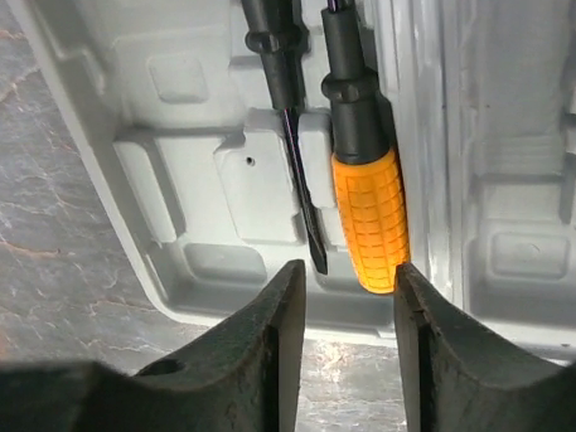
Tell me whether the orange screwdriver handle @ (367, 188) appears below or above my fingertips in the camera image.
above

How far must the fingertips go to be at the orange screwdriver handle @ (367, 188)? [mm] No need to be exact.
26 mm

